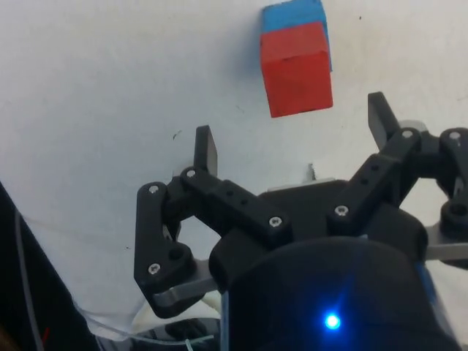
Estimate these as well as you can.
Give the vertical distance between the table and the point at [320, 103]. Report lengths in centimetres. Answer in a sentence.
Measured up from the table, the point at [320, 103] is at 10.1 centimetres.

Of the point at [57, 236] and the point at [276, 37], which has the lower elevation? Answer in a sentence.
Of the point at [57, 236] and the point at [276, 37], the point at [57, 236] is lower.

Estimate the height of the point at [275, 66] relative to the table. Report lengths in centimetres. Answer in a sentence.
Measured up from the table, the point at [275, 66] is at 10.0 centimetres.

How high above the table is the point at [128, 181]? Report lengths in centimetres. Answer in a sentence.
The point at [128, 181] is 0.0 centimetres above the table.

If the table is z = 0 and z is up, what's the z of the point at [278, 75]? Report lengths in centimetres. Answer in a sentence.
Relative to the table, the height of the point at [278, 75] is 10.1 centimetres.

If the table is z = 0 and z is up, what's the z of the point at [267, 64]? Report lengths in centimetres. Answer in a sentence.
Measured up from the table, the point at [267, 64] is at 10.0 centimetres.

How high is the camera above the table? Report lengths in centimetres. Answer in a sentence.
The lens's height over the table is 39.9 centimetres.

